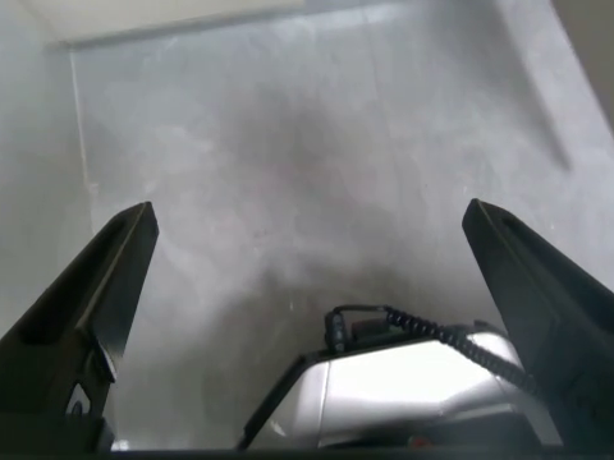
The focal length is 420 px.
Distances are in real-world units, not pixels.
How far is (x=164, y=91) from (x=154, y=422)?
2.022 feet

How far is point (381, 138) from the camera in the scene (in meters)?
0.80

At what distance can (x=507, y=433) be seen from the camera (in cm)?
49.5

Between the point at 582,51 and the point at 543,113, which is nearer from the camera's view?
the point at 582,51

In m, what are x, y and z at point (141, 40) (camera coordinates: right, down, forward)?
(-0.324, -0.372, 0.786)

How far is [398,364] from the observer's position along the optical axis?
49.6 cm

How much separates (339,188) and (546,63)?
493 mm

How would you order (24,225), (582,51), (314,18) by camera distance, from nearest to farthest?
(24,225) → (582,51) → (314,18)

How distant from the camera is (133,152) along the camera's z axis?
764 millimetres

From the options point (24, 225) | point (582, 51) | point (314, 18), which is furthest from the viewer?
point (314, 18)

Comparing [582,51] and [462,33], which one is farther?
[462,33]

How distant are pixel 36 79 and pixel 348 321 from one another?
61.2 cm

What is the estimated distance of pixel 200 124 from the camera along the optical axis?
782 millimetres

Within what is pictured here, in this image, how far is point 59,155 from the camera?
0.67 meters

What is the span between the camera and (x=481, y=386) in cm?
50.0

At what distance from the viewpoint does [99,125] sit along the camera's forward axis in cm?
76.4

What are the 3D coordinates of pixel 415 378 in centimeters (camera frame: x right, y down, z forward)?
(12.9, 17.9, 49.8)

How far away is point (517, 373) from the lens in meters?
0.50

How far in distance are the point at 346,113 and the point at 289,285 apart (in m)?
0.35

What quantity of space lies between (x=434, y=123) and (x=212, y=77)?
1.433 feet

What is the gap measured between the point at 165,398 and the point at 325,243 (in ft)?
1.31

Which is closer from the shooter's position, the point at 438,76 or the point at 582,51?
the point at 582,51

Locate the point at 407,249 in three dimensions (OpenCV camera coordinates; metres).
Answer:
(0.183, 0.037, 0.769)
